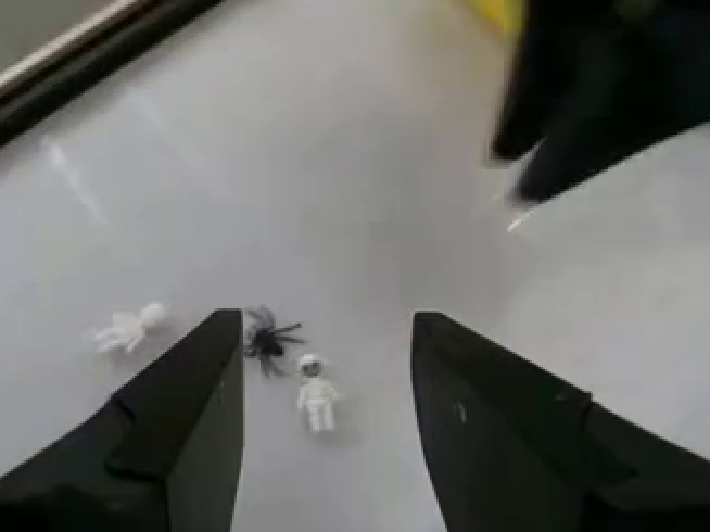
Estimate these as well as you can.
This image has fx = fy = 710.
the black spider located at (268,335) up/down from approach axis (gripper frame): Down 4 inches
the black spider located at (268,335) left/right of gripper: Left
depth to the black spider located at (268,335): 13 inches
